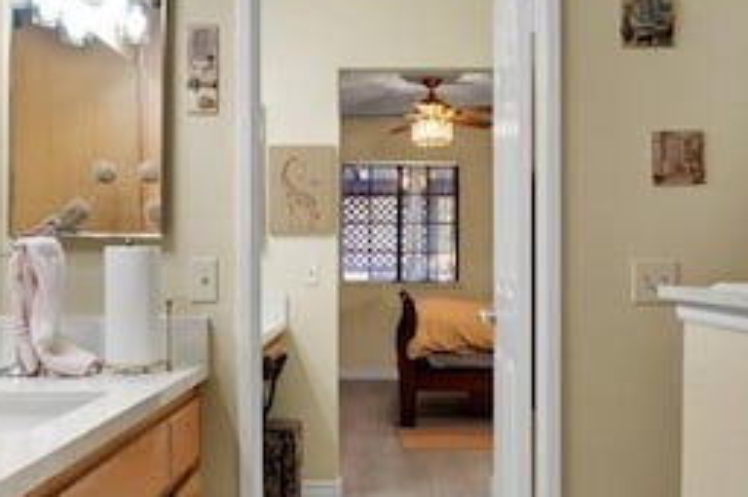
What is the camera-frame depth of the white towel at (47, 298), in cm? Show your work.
Edges: (49, 235), (58, 376)
Real span across the view ≈ 34.7 cm
Span in pixels = √((58 − 49)² + (376 − 235)²) = 141 px
Focal length ≈ 900 px
Depth = focal length × real span ÷ span in pixels = 900 × 34.7 ÷ 141 = 221.5 cm
